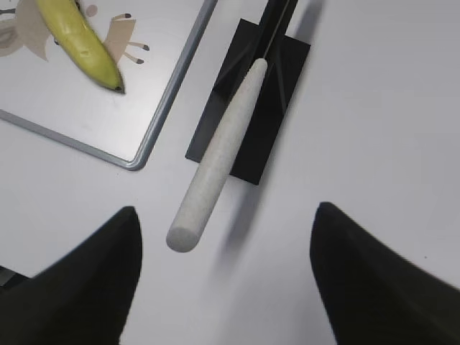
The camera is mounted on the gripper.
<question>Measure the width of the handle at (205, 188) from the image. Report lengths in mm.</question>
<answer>18 millimetres</answer>
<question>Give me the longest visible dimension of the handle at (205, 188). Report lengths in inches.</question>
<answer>5.1 inches</answer>
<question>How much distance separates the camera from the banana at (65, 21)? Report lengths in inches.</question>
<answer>12.8 inches</answer>
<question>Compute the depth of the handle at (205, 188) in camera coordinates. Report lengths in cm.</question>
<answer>20.3 centimetres</answer>
